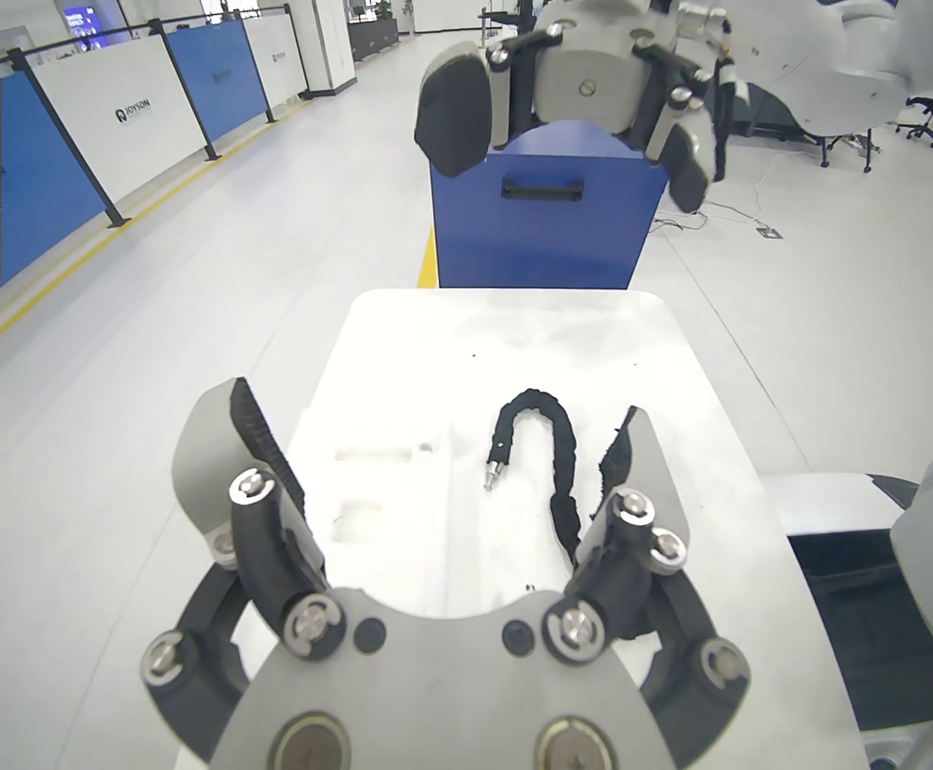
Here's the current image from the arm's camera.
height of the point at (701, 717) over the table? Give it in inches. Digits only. 12.5
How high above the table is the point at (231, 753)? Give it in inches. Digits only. 13.0
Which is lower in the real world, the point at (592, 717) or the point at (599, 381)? point at (599, 381)
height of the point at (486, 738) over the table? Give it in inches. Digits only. 12.9
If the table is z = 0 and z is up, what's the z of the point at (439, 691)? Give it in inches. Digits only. 12.9
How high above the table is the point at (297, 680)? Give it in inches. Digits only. 12.9
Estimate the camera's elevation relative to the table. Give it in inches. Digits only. 15.6
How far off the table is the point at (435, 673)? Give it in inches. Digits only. 12.9
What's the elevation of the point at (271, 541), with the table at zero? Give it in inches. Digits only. 12.7
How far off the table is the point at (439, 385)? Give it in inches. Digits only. 0.0
